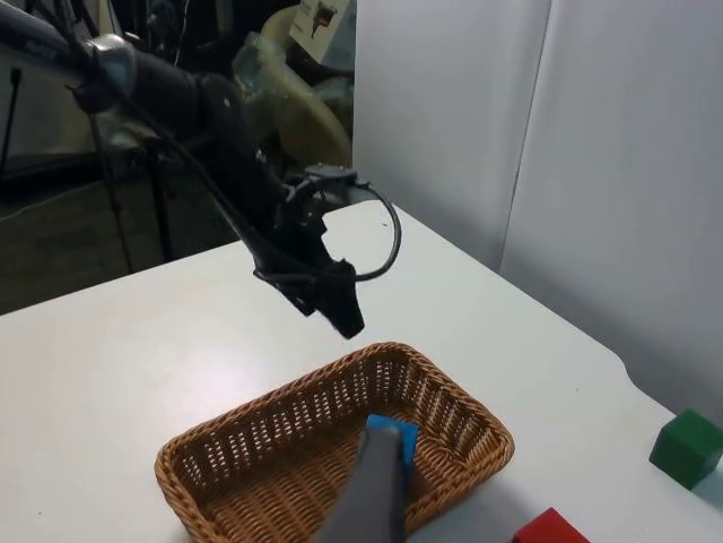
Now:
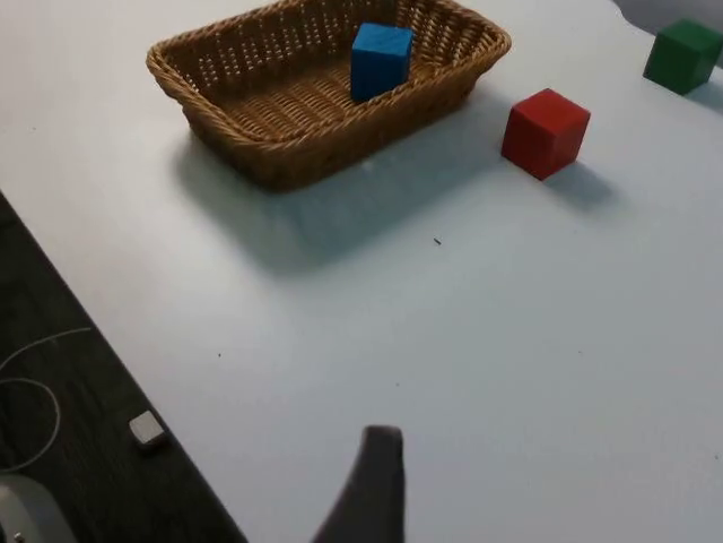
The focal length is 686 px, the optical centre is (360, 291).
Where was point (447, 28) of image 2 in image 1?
[452, 412]
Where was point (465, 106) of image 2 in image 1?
[470, 498]
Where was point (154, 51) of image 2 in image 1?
[163, 455]
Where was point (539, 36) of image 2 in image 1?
[544, 401]
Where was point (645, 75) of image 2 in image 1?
[651, 459]
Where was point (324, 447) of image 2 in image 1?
out of view
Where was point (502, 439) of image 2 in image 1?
out of view
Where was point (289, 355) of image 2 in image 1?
out of view
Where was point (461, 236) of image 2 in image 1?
out of view
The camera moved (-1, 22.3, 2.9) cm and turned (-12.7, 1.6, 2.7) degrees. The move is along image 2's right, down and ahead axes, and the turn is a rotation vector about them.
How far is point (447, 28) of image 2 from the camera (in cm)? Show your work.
In image 1: (452, 412)
Lens distortion: small
Corrected for the turn = (452, 412) rotated by (12.7, -1.6, -2.7) degrees = (433, 255)
Shift in y = 255 - 28 = 227 px
Pixels from centre = 255 - 291 = -36 px
Depth = (focal length * move down - pixels from centre * move ahead) / shift = (686 * 22.3 - (-36) * 2.9) / 227 = (15297.8 - (-104.4)) / 227 = 15402.2 / 227 = 67.9 cm
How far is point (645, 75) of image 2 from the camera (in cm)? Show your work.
In image 1: (651, 459)
Lens distortion: small
Corrected for the turn = (651, 459) rotated by (12.7, -1.6, -2.7) degrees = (625, 290)
Shift in y = 290 - 75 = 215 px
Pixels from centre = 290 - 291 = -1 px
Depth = (focal length * move down - pixels from centre * move ahead) / shift = (686 * 22.3 - (-1) * 2.9) / 215 = (15297.8 - (-2.9)) / 215 = 15300.7 / 215 = 71.2 cm
